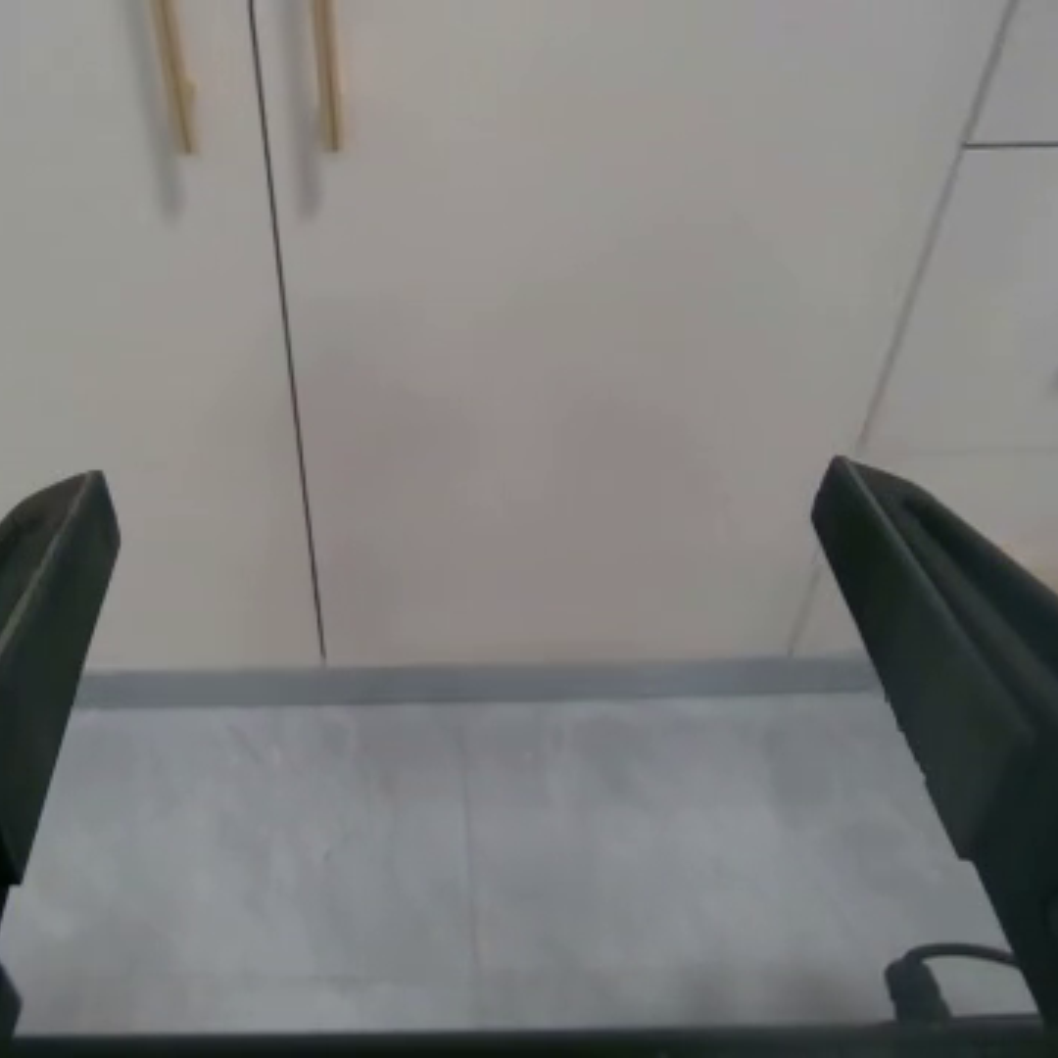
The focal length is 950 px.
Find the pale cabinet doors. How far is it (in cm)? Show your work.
Position in the image: (580, 295)
Edge pixels: (292, 332), (886, 332)
Size in the image = 886 - 292 = 594 px
Physical size ~ 40.7 cm
Distance from the camera = focal length * physical size / size in the image = 950 * 40.7 / 594 = 65.1 cm
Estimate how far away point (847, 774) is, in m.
0.88
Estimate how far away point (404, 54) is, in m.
0.53
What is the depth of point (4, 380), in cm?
65.8
